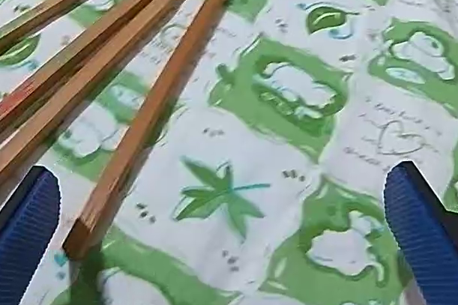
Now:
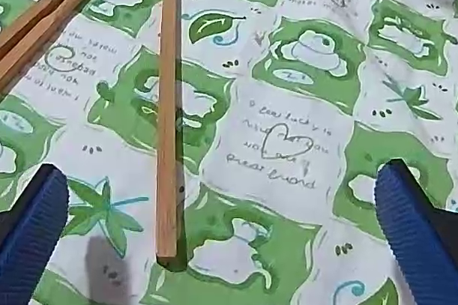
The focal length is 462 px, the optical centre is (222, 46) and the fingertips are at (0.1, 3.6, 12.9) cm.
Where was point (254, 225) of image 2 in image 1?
[370, 219]
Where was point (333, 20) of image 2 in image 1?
[439, 24]
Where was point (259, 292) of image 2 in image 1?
[372, 285]
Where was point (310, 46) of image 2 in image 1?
[420, 47]
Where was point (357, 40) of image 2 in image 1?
out of view
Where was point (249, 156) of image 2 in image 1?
[367, 150]
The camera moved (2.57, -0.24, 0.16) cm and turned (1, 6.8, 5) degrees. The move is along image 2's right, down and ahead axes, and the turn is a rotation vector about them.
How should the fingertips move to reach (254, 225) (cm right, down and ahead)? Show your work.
In image 1: (370, 219)
Lens distortion: too large to triangulate
Depth ~ 13.7 cm
Right of the camera ~ 1.0 cm
Down from the camera ~ 5.6 cm
Offset = (right, down, depth) - fingertips = (1.0, 5.6, 13.7) - (0.1, 3.6, 12.9) = (0.9, 2.0, 0.8) cm
If I closed now, would that point be between the fingertips? no
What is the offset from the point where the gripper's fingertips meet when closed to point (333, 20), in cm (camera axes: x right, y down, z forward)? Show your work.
In image 1: (439, 24)
Lens distortion: too large to triangulate
Depth ~ 21.3 cm
Right of the camera = (x - centre x) * depth / focal length = (333 - 222) * 21.3 / 462 = 5.1 cm
Down from the camera = (y - centre y) * depth / focal length = (20 - 46) * 21.3 / 462 = -1.2 cm
Offset = (right, down, depth) - fingertips = (5.1, -1.2, 21.3) - (0.1, 3.6, 12.9) = (5.0, -4.8, 8.4) cm
If I closed now, would that point be between the fingertips? no
